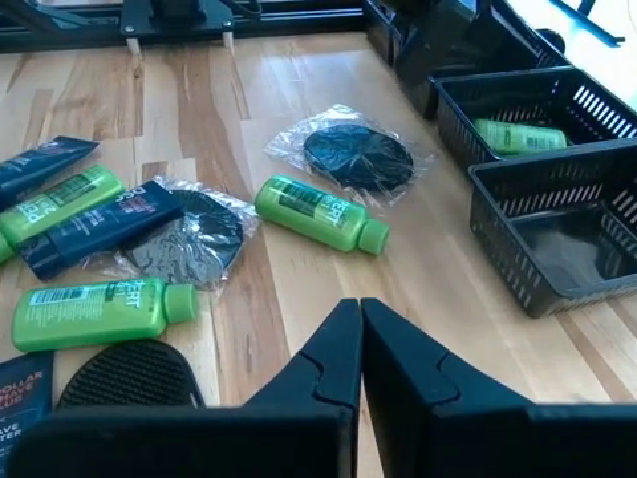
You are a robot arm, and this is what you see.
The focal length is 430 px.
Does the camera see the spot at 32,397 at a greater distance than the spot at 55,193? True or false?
false
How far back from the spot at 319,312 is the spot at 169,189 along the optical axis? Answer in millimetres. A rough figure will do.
58
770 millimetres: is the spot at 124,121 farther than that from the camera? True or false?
false
